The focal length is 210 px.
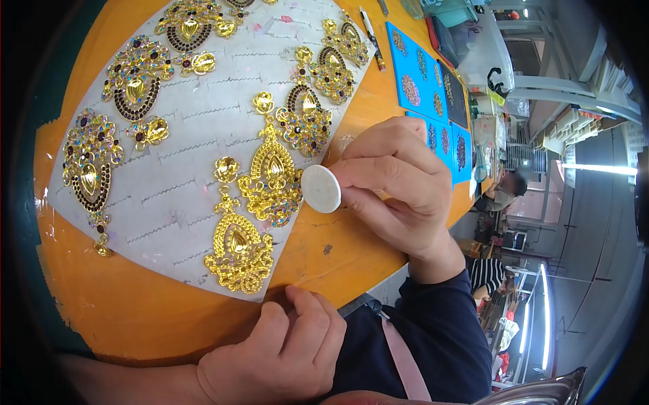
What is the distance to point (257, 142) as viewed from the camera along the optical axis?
0.12 meters

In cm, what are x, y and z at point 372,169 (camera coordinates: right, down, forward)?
(2.1, -1.6, 11.2)

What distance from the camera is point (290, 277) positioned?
0.16 meters

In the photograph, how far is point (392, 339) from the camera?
19.7cm

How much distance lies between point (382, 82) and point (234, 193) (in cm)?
20.4

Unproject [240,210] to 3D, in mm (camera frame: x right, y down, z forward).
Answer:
(-56, 7, 115)

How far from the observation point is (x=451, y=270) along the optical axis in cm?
26.1

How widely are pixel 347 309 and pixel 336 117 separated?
202mm

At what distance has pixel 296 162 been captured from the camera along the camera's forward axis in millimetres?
141

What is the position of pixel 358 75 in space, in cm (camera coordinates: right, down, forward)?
(2.3, -11.6, 17.0)

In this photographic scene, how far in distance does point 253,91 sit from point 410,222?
0.14 m

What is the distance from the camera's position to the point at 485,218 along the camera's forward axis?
5743 mm

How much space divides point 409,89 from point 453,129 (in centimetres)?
21.2

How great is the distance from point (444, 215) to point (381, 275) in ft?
0.49

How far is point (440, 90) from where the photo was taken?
1.094 feet

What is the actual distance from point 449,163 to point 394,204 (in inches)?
11.67

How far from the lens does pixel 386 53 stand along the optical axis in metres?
0.22

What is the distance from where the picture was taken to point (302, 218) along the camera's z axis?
159 millimetres
